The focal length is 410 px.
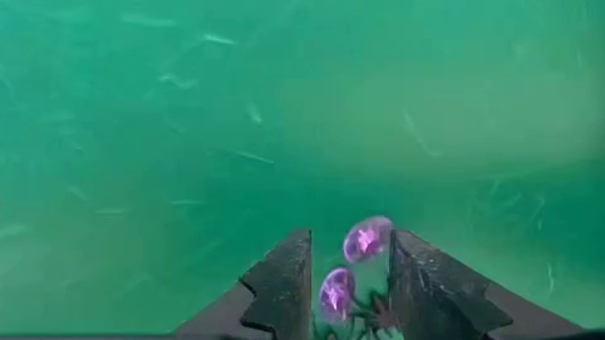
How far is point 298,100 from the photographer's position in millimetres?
171

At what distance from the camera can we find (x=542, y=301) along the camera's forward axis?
182 mm

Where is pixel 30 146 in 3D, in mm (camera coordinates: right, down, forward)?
(-108, -9, 167)

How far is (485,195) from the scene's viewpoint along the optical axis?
7.01 inches

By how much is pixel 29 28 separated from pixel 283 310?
0.164m

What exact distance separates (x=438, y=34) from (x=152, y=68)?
11.9cm

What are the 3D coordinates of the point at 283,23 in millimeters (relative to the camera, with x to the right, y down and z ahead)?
(-8, -60, 170)

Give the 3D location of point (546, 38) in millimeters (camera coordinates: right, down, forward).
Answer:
(107, -58, 175)

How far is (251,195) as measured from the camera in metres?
0.172

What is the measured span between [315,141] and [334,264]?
53 mm

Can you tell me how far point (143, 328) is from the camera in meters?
0.172

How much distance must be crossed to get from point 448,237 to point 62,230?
16.3 centimetres

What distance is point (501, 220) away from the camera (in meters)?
0.179

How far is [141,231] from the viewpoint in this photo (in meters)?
0.170

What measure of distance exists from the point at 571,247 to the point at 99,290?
0.210 m

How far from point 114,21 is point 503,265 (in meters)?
0.195

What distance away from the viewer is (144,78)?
0.168 metres

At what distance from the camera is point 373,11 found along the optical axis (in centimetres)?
17.1
